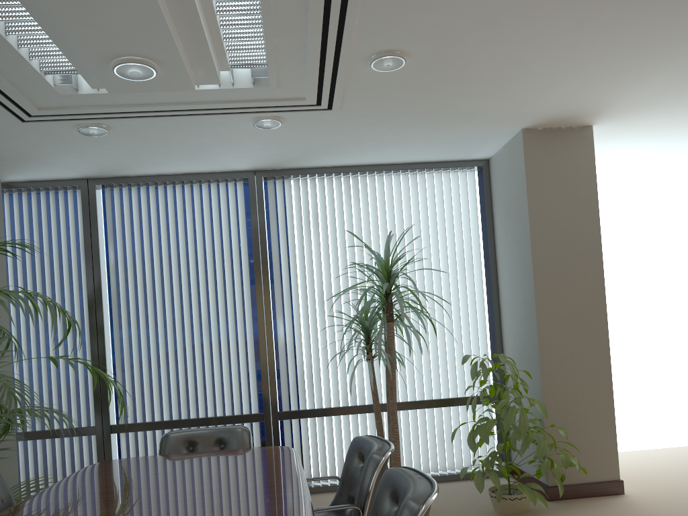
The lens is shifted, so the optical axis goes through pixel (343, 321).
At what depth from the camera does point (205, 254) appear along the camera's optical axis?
5.62m

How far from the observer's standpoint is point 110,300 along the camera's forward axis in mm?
5547

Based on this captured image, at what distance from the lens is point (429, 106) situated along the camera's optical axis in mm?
4221

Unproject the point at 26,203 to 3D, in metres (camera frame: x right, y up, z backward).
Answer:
(-2.92, 1.08, -5.45)

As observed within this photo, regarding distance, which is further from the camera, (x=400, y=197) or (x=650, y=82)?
(x=400, y=197)

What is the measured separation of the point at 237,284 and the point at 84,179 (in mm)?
1667

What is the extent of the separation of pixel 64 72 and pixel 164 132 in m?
1.05

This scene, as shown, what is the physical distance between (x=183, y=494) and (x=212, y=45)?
90.4 inches

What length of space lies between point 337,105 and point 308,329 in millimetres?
2224

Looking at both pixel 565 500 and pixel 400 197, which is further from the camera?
pixel 400 197

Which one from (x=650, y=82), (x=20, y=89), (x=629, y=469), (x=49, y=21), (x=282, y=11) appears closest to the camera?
(x=49, y=21)

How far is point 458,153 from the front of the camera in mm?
5436

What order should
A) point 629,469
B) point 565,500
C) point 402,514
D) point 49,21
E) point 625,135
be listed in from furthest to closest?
1. point 629,469
2. point 625,135
3. point 565,500
4. point 49,21
5. point 402,514

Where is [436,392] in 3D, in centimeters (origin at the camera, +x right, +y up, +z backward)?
(89, -69, -572)

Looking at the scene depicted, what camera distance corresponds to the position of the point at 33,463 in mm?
5396

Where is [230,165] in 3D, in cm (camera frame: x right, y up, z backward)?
(-102, 140, -532)

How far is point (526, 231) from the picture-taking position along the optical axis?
4.91 meters

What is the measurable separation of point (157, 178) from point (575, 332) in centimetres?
392

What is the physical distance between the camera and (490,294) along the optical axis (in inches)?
226

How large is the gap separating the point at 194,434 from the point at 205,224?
2.21 m

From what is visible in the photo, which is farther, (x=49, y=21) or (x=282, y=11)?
(x=282, y=11)

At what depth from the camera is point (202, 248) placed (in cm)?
556

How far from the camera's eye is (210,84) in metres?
3.38
